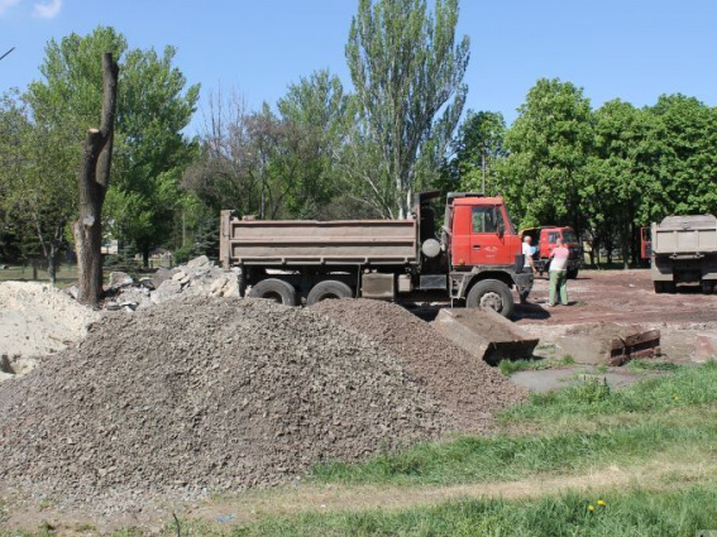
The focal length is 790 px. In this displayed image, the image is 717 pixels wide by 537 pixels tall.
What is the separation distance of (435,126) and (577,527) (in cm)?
4331

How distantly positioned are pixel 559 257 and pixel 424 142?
26.2m

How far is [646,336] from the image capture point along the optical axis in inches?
508

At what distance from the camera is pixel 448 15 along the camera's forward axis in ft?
151

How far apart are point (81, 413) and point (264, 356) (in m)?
1.80

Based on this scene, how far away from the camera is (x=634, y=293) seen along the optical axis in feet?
83.5

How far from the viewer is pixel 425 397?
857 centimetres

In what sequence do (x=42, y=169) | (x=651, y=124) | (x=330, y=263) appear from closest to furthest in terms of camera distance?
(x=330, y=263) < (x=42, y=169) < (x=651, y=124)

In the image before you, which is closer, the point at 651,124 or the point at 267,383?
the point at 267,383

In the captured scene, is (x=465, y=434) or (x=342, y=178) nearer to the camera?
(x=465, y=434)

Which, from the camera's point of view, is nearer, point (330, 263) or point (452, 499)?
point (452, 499)

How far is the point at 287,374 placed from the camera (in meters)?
7.79

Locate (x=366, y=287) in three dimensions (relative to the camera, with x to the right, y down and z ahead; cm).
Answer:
(18, 43, 1796)

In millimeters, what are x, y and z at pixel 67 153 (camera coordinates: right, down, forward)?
(-12675, -5020, 34545)

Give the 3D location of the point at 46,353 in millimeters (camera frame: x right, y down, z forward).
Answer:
(-5058, 1372, 12852)

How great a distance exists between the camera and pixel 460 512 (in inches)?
201

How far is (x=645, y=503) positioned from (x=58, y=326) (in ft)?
39.1

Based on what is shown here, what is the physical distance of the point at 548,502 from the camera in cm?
507

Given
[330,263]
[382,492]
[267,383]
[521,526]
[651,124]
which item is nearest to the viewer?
[521,526]

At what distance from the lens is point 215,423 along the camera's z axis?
23.1 ft

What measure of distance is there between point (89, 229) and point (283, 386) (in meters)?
11.7

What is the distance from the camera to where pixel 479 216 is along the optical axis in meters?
18.1

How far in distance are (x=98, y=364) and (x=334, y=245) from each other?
10.4 metres
